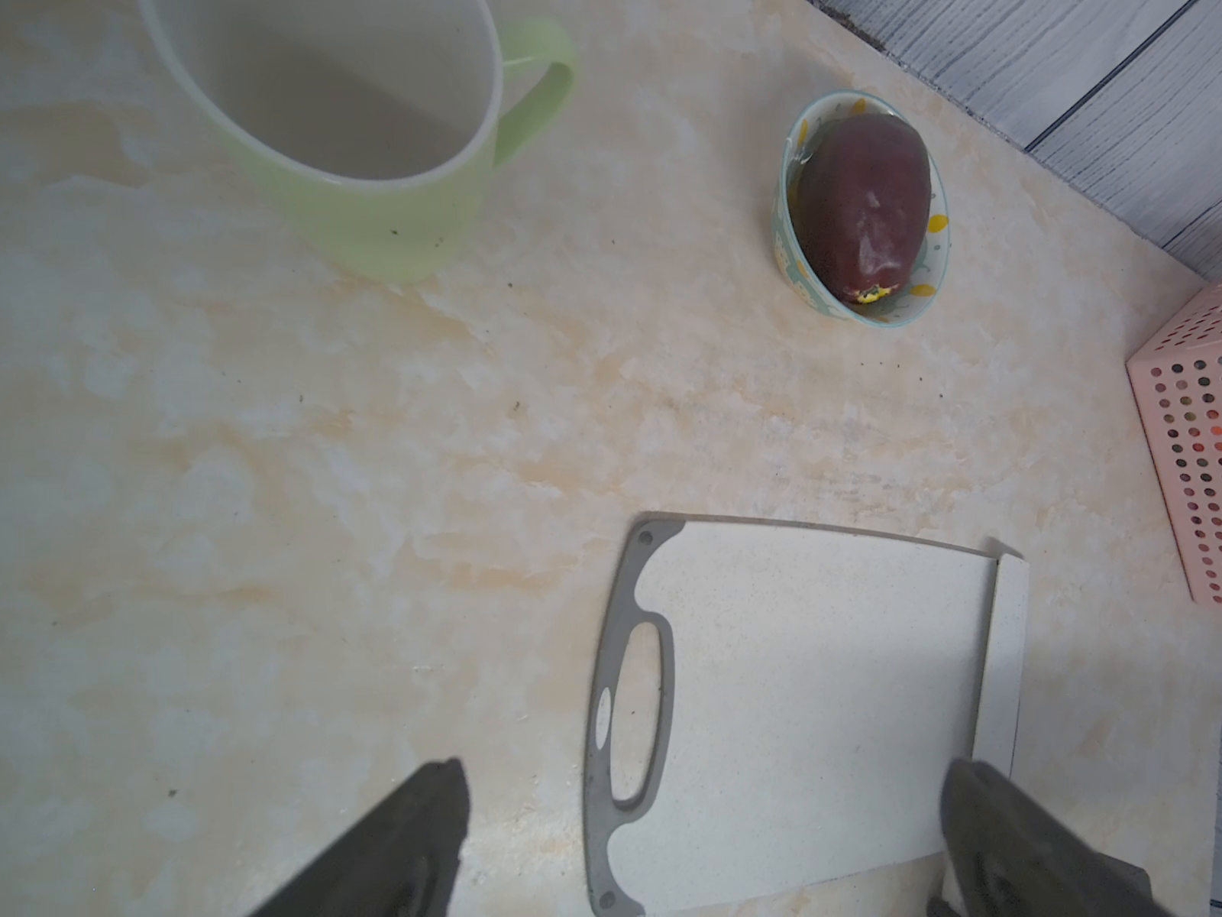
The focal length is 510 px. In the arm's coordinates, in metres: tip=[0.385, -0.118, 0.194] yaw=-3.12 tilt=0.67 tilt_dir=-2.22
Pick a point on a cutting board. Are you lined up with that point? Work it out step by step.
Cutting board: pixel (842, 644)
Going straight down, the gripper lands at: (525, 600)
Offset right in the image ~ 0.201 m
Offset up in the image ~ -0.042 m
Image right, in the arm's axes = (cos(yaw), sin(yaw)) = (cos(-3.12), sin(-3.12)) = (-1.000, -0.022)
Image up, in the arm's axes = (-sin(yaw), cos(yaw)) = (0.022, -1.000)
Move = offset right * image right + offset up * image up = 0.201 * (-1.000, -0.022) + (-0.042) * (0.022, -1.000) = (-0.202, 0.038) m
Goal = tip + move = (0.385, -0.118) + (-0.202, 0.038) = (0.183, -0.080) m
Length of the move = sqrt((-0.202)**2 + 0.038**2) = 0.206 m
Lined up (within 0.02 m)? 0.206 >= 0.02, so no
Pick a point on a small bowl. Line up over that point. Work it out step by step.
Small bowl: pixel (893, 310)
Going straight down, the gripper lands at: (525, 600)
Offset right in the image ~ 0.198 m
Offset up in the image ~ 0.150 m
Image right, in the arm's axes = (cos(yaw), sin(yaw)) = (cos(-3.12), sin(-3.12)) = (-1.000, -0.022)
Image up, in the arm's axes = (-sin(yaw), cos(yaw)) = (0.022, -1.000)
Move = offset right * image right + offset up * image up = 0.198 * (-1.000, -0.022) + 0.150 * (0.022, -1.000) = (-0.195, -0.154) m
Goal = tip + move = (0.385, -0.118) + (-0.195, -0.154) = (0.190, -0.272) m
Length of the move = sqrt((-0.195)**2 + (-0.154)**2) = 0.248 m
Lined up to begin with (within 0.02 m)? 0.248 >= 0.02, so no
